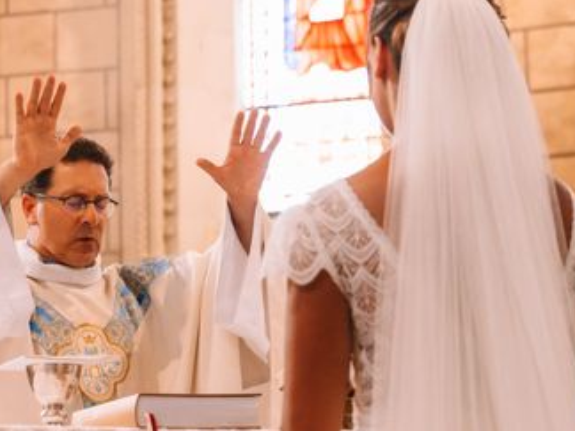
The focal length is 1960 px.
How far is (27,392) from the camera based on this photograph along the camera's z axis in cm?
575

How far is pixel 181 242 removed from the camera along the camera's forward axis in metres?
11.1

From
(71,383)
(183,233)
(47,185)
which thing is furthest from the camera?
(183,233)

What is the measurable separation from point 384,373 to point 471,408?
0.15 metres

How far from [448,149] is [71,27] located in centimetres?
882

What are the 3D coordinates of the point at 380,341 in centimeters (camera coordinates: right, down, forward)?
(14, 19, 292)

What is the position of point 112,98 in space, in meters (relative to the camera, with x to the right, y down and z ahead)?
(-1.02, -0.68, 11.45)

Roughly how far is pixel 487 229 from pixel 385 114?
28cm

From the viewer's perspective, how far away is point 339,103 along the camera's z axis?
11.5 m

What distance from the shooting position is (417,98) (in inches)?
119

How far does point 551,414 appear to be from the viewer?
298cm

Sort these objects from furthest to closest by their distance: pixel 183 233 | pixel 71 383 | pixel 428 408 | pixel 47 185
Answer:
pixel 183 233 → pixel 47 185 → pixel 71 383 → pixel 428 408

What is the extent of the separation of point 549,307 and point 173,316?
10.6 ft

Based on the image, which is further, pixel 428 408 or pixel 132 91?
pixel 132 91

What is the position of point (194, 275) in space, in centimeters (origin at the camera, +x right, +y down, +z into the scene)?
(-29, 19, 612)

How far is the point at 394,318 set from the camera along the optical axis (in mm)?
2905

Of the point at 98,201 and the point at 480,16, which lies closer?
the point at 480,16

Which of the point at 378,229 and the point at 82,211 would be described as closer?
the point at 378,229

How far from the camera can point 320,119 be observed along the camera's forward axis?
11.6 meters

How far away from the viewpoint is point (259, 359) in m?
5.92

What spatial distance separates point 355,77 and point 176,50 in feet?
3.51

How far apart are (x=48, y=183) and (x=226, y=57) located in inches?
221

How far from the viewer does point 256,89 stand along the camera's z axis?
11.8 meters
